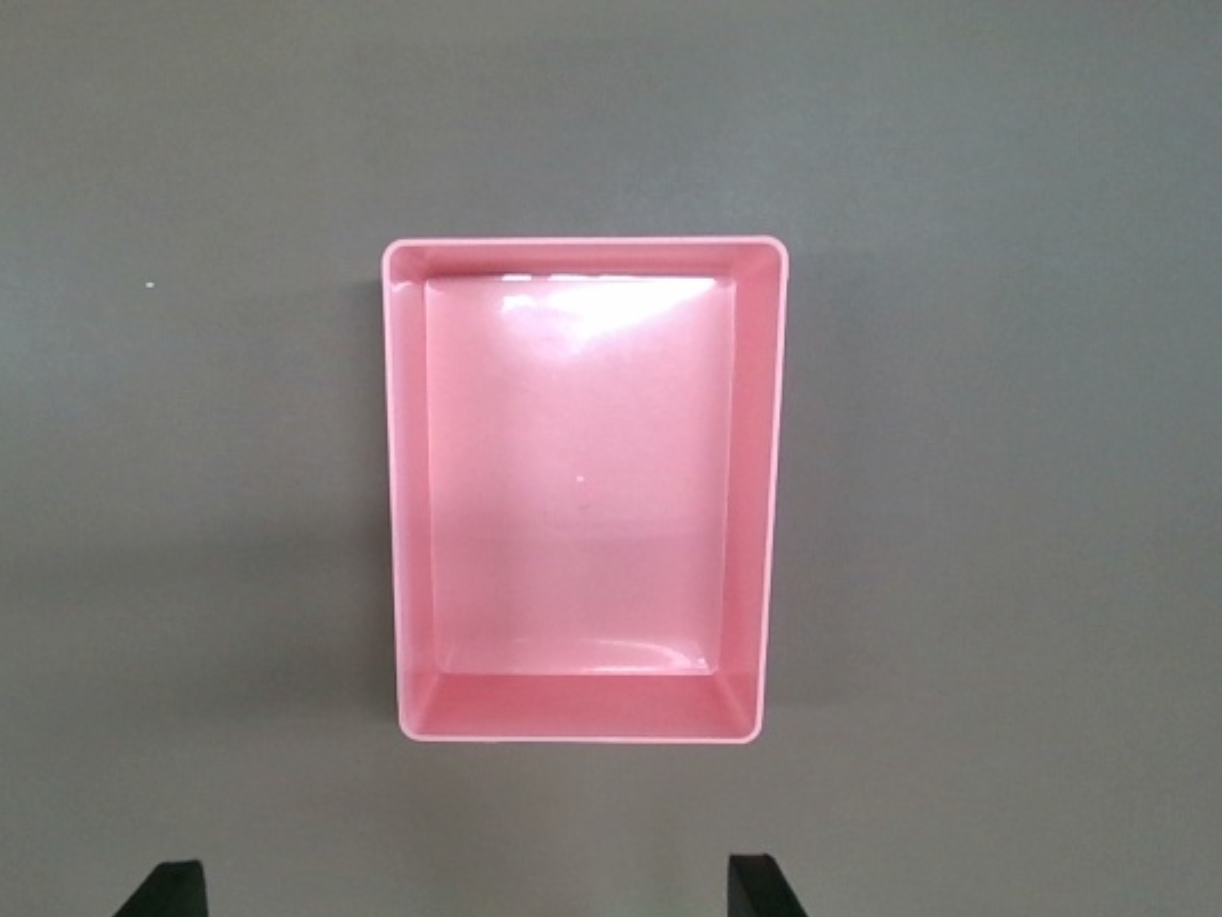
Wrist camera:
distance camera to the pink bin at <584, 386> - 63.4 centimeters
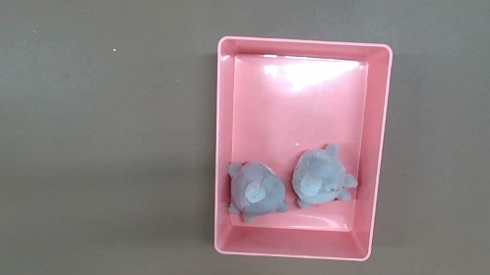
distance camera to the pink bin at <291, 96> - 63.3 centimeters
